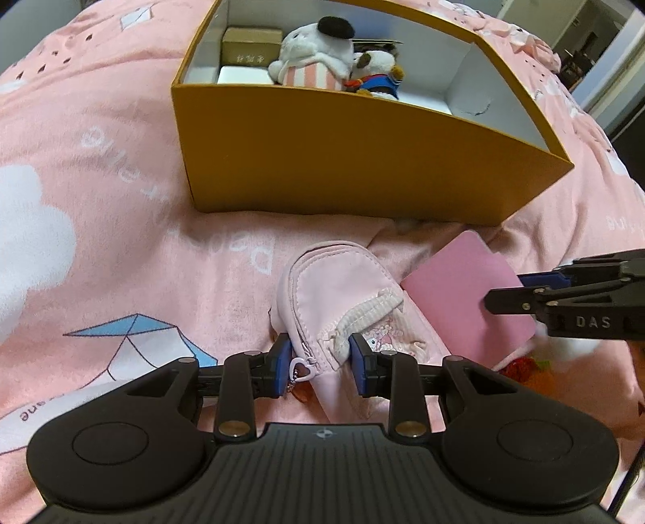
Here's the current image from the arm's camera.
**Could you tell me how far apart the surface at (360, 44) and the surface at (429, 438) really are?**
It comes to 0.322 meters.

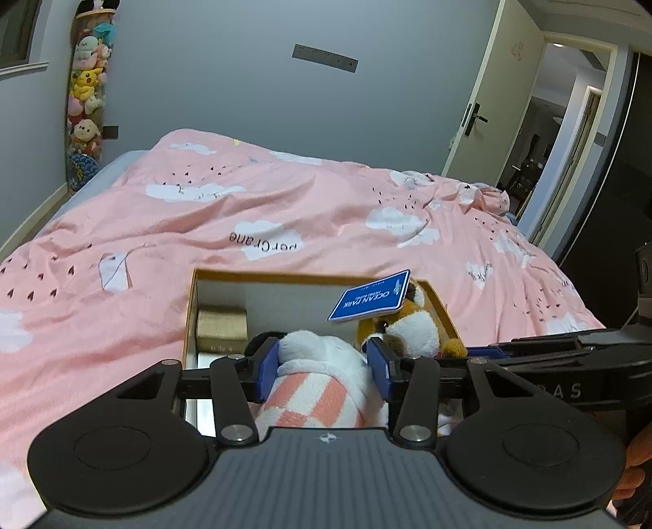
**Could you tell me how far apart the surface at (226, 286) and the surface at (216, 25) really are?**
It comes to 1.803 meters.

